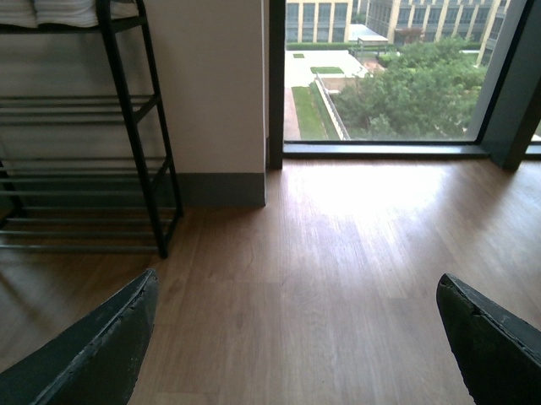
measured depth of point (469,85) ... 55.2 inches.
point (484,376) distance to camera ... 3.1 inches.
distance camera to point (366,209) ... 41.0 inches.
